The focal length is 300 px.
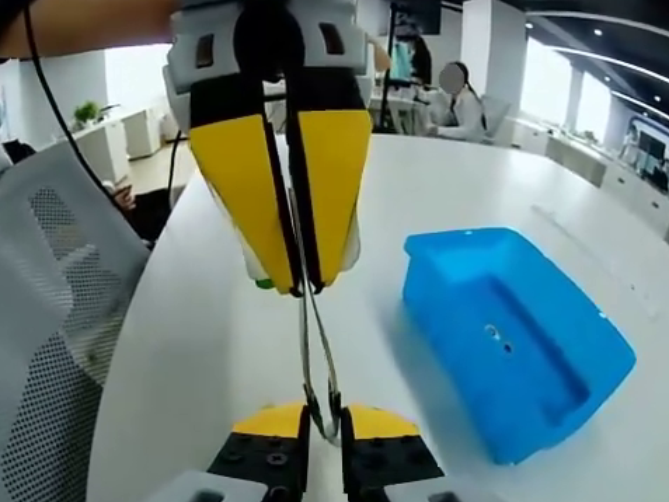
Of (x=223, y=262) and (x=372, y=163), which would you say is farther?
(x=372, y=163)

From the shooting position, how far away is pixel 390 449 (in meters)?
0.070

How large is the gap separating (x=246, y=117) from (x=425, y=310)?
0.173m

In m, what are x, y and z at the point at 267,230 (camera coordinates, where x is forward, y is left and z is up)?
(0.068, 0.016, 0.005)

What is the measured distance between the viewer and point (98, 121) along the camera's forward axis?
8.166 feet

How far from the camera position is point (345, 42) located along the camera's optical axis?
0.089 meters

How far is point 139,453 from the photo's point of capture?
0.366 ft

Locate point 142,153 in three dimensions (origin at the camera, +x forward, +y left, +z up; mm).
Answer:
(3220, 2553, 1358)

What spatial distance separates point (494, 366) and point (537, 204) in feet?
1.512

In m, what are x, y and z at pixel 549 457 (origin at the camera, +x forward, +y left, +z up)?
(0.113, -0.136, -0.125)

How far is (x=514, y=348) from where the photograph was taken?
0.188 m

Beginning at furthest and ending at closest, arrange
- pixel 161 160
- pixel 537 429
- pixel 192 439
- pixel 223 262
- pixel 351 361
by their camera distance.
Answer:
pixel 161 160, pixel 223 262, pixel 351 361, pixel 192 439, pixel 537 429

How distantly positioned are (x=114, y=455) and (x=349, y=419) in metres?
0.148

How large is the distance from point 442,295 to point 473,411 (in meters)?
0.076

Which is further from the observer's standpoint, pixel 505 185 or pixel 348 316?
pixel 505 185

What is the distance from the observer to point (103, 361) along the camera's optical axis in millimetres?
184

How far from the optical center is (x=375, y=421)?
0.288ft

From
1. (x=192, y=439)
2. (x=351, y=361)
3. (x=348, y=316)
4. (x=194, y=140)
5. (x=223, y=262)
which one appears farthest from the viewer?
(x=223, y=262)

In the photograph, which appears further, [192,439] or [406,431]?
[192,439]

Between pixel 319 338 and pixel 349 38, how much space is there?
0.584 ft

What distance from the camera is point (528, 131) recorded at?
2.548 meters

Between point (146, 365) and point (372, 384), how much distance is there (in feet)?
0.509

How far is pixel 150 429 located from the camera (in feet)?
0.415
